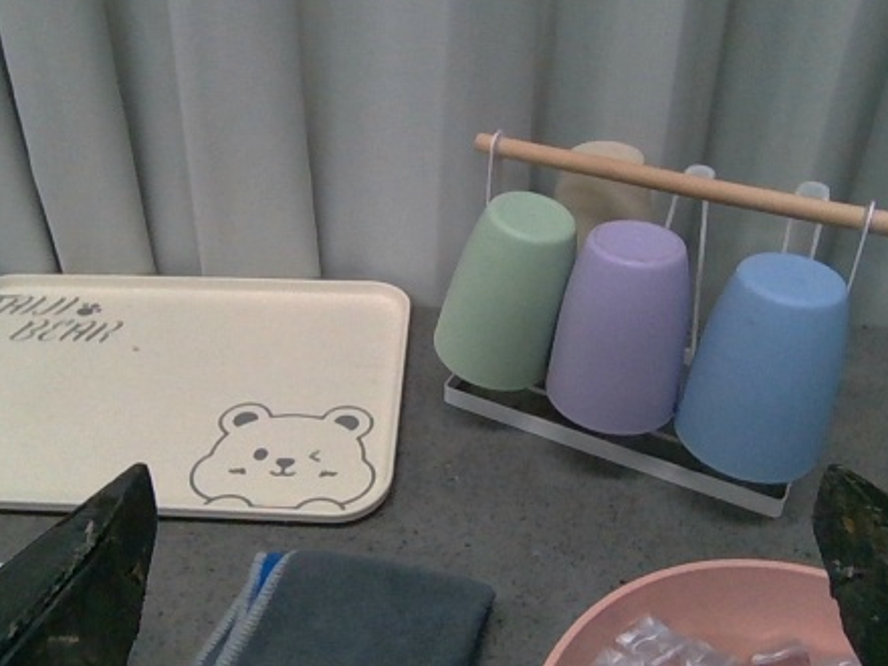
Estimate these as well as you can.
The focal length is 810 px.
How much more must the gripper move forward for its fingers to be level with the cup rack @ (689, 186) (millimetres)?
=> 387 millimetres
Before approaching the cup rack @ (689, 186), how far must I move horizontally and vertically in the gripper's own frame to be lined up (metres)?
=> right by 0.166 metres; down by 0.114 metres
